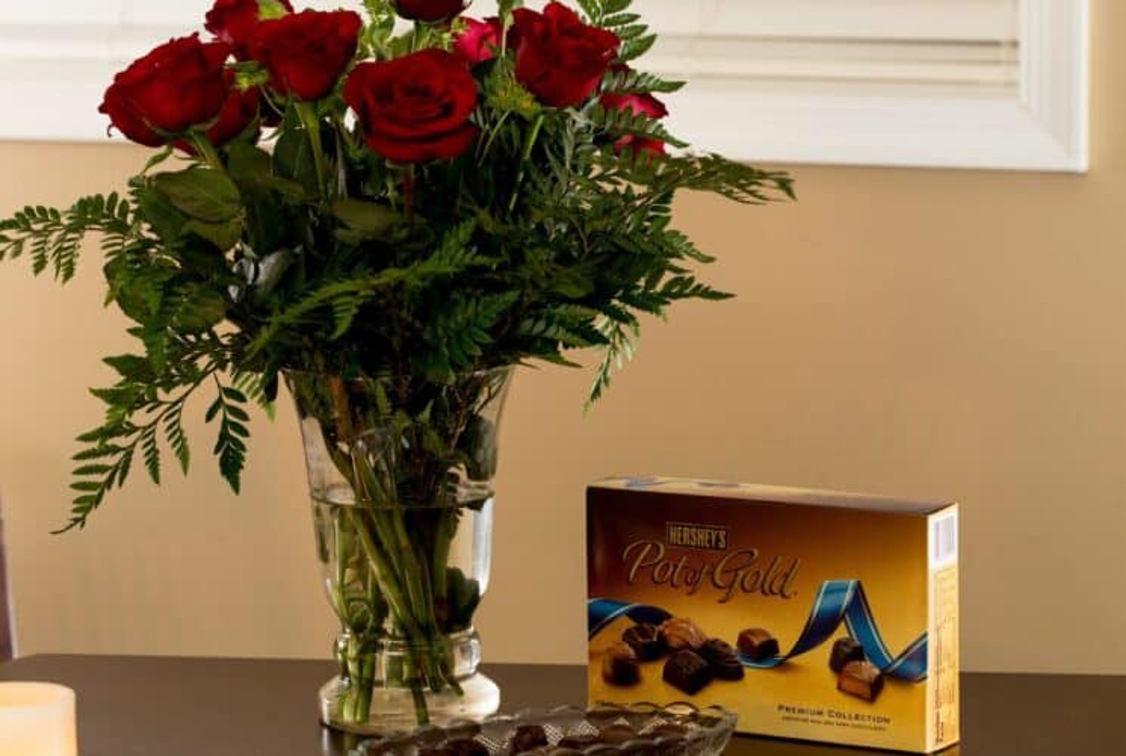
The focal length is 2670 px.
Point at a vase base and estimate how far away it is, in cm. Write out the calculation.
Position in the image: (404, 709)
Endpoints: (321, 712), (499, 700)
Apparent span = √((499 - 321)² + (712 - 700)²) = 178 px
Actual span ≈ 11.3 cm
Depth = focal length · actual span / apparent span = 2670 · 11.3 / 178 = 169.5 cm
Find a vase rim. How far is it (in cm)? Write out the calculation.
Position in the image: (374, 378)
Endpoints: (286, 375), (519, 363)
Apparent span = √((519 - 286)² + (375 - 363)²) = 233 px
Actual span ≈ 14.5 cm
Depth = focal length · actual span / apparent span = 2670 · 14.5 / 233 = 166.2 cm
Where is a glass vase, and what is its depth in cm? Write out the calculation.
Position in the image: (404, 540)
Endpoints: (395, 380), (410, 728)
Apparent span = √((410 - 395)² + (728 - 380)²) = 348 px
Actual span ≈ 21.8 cm
Depth = focal length · actual span / apparent span = 2670 · 21.8 / 348 = 167.3 cm
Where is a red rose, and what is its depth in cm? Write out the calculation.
Position in the image: (414, 106)
Endpoints: (345, 96), (472, 114)
Apparent span = √((472 - 345)² + (114 - 96)²) = 128 px
Actual span ≈ 7.4 cm
Depth = focal length · actual span / apparent span = 2670 · 7.4 / 128 = 154.4 cm
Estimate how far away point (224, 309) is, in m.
1.595
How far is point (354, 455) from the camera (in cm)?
164.7
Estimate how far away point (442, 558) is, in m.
1.670
